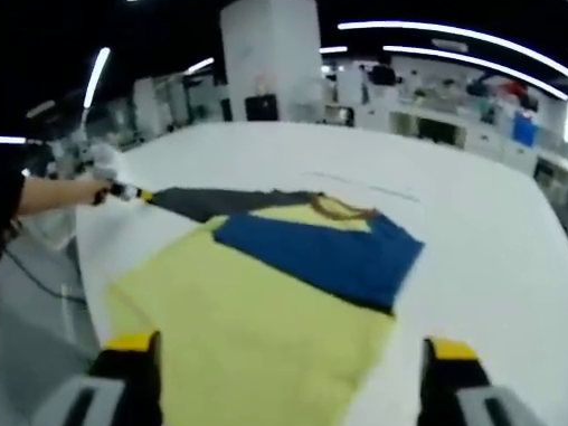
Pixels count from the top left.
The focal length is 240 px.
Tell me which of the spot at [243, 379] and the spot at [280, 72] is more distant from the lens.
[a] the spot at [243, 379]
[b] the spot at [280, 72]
b
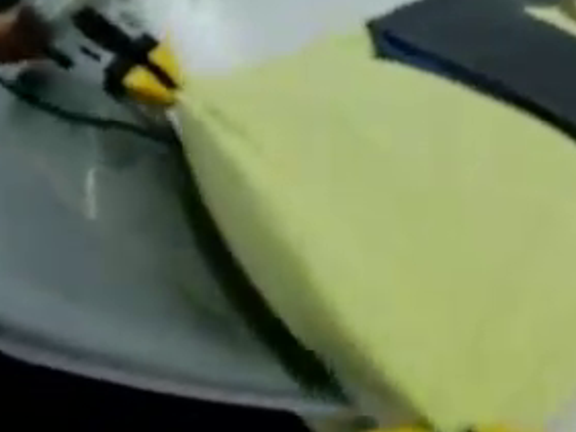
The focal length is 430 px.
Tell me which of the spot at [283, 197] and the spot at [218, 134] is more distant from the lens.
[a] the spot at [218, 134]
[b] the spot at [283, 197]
a
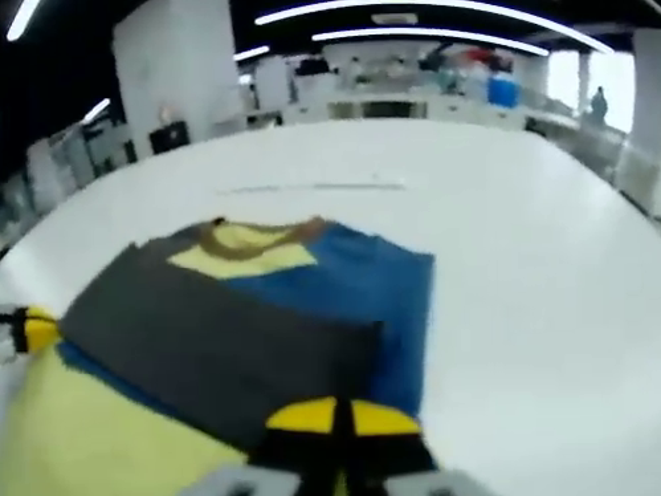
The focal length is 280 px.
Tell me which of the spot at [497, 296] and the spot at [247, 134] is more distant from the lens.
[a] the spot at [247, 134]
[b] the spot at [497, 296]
a
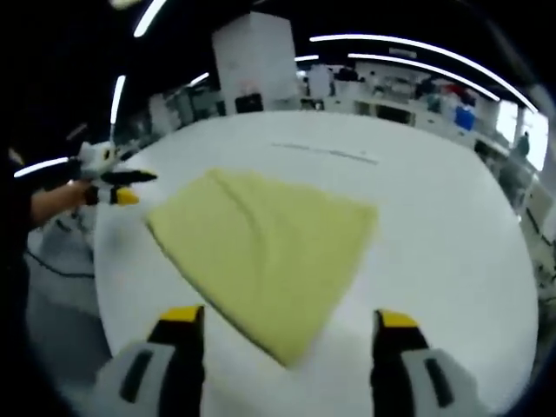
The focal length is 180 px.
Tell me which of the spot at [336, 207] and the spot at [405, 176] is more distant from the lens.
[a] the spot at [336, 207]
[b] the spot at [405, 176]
b
